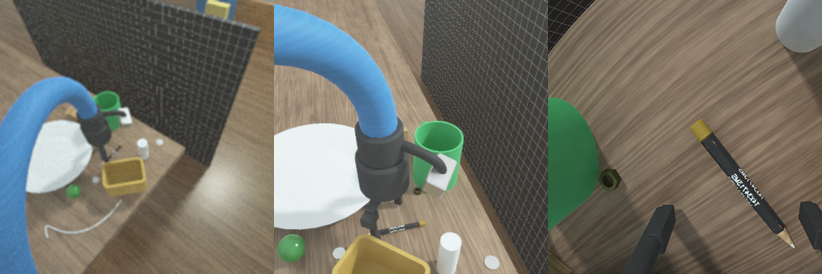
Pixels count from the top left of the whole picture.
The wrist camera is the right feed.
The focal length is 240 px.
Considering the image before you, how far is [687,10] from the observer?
5.03 inches

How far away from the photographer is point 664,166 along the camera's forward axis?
0.148 m

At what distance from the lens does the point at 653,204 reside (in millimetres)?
155

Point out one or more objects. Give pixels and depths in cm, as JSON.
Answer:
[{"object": "nut", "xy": [606, 180], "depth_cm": 15.7}, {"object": "pencil", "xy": [739, 179], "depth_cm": 13.1}]

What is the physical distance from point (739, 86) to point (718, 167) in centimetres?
5.0

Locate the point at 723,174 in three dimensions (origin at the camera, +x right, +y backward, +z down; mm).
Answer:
(23, -141, 23)

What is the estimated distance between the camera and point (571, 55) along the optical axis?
148 millimetres

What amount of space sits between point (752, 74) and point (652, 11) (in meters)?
0.072

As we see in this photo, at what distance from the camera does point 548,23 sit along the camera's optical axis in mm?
520

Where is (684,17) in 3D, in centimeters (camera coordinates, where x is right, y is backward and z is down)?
(-0.3, -12.9, -7.0)

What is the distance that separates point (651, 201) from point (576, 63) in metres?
0.107

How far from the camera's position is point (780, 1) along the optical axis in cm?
11.5

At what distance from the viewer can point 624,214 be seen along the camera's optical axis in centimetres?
16.2

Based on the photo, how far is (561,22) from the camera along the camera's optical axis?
1.831 feet
